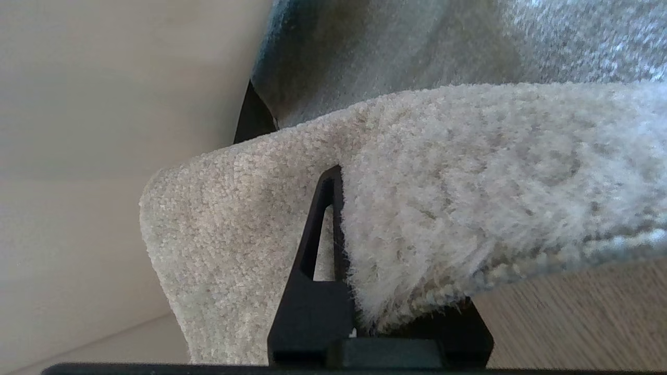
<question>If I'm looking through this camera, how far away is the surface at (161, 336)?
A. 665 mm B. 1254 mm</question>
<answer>A</answer>
